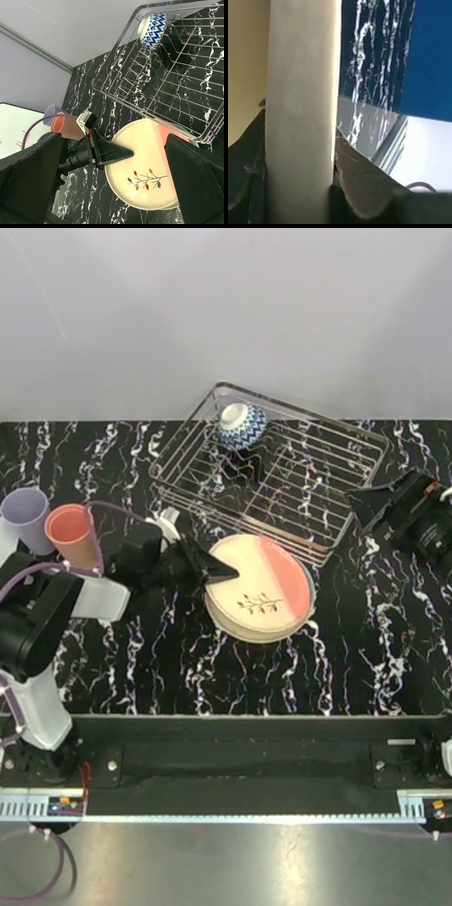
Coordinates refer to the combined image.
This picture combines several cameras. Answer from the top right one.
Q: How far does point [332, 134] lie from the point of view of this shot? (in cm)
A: 8.9 centimetres
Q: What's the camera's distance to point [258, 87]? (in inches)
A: 8.9 inches
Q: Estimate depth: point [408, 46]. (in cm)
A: 67.2 centimetres
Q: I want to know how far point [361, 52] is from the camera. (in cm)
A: 42.9 centimetres
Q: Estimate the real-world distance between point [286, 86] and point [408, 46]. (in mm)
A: 607 millimetres
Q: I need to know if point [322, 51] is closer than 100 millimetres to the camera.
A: yes
